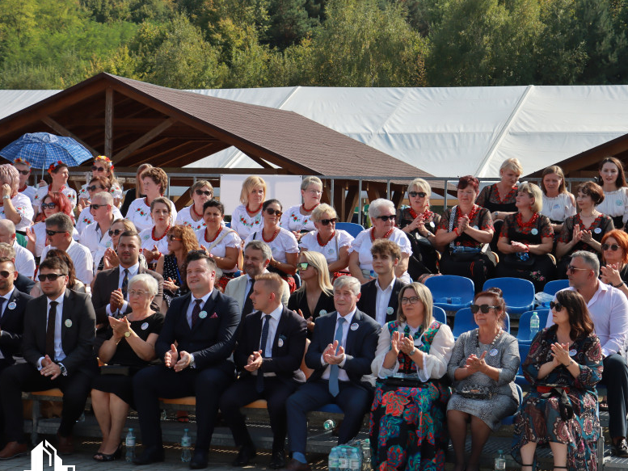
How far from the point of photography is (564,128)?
23406 millimetres

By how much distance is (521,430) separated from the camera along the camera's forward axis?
21.9 feet

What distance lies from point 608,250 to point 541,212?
5.26 ft

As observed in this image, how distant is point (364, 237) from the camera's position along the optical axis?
9.00m

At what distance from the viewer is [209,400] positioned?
7416mm

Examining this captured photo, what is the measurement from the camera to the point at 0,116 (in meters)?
27.4

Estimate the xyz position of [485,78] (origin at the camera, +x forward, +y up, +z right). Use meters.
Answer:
(49.02, 8.09, 8.84)

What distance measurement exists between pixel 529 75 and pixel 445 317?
39742mm

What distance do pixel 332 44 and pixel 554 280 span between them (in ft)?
146

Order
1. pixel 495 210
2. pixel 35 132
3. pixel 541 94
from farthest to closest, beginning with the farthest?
pixel 541 94
pixel 35 132
pixel 495 210

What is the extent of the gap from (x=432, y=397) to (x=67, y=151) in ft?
26.6

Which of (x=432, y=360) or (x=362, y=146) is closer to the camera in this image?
(x=432, y=360)

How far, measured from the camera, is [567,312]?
6682 mm

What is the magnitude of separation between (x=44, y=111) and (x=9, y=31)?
54.1m

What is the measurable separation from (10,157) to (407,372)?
8.00 metres

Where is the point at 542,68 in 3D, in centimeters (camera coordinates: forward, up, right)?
(4605, 812, 1110)

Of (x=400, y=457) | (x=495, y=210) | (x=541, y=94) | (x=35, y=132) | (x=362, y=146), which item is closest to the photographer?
(x=400, y=457)

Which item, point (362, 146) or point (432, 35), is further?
point (432, 35)

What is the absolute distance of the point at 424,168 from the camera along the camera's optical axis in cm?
2309

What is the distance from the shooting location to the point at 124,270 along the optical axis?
27.3 feet

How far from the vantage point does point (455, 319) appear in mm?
8138

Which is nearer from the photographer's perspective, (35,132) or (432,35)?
(35,132)

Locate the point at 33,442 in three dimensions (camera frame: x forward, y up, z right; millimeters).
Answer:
(7963, -1719, -2329)
